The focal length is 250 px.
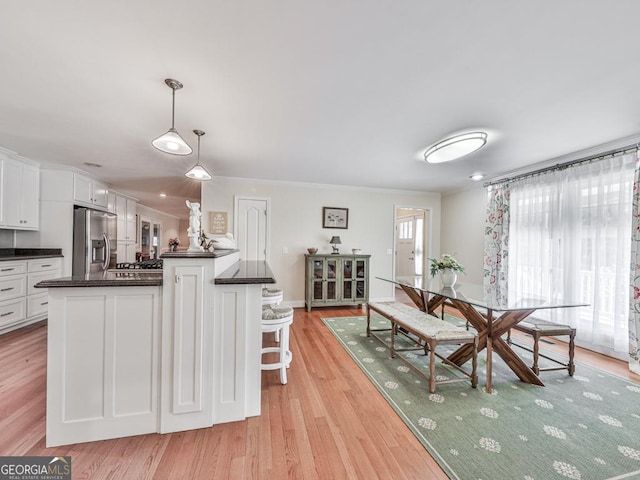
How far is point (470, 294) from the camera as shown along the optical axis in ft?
8.43

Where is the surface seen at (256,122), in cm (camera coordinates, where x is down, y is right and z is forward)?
(-109, -59, 235)

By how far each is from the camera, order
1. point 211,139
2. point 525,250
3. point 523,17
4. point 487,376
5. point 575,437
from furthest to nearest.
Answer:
point 525,250 > point 211,139 > point 487,376 > point 575,437 > point 523,17

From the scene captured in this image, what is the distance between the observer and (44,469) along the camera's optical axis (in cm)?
131

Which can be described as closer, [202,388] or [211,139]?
[202,388]

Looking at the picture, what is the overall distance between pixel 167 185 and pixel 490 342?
18.2 ft

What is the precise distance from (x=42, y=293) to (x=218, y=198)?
272cm

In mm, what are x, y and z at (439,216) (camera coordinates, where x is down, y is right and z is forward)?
(-508, 2581, 5461)

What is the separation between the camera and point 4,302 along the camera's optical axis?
3045 mm

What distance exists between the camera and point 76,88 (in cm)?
184

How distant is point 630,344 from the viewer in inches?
97.0

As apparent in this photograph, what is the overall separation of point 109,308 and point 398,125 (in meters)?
2.60

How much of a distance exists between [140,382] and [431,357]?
2030 millimetres

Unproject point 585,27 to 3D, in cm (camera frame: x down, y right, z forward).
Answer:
(-106, 132, 126)

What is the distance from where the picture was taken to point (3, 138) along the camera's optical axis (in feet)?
9.16

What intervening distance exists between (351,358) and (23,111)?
374 centimetres

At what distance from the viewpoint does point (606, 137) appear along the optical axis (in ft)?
8.29

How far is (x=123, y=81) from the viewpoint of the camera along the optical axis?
5.75 feet

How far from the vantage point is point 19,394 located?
1.90 metres

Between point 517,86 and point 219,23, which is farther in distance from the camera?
point 517,86

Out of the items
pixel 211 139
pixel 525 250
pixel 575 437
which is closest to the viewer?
pixel 575 437

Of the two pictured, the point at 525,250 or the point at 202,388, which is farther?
the point at 525,250

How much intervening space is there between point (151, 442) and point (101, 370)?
512 millimetres
